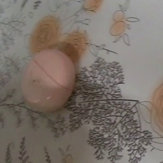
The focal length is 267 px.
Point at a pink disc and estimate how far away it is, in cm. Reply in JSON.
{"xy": [48, 80], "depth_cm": 19.5}
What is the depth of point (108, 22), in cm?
19.9
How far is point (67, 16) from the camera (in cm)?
22.7
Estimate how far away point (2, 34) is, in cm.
28.1
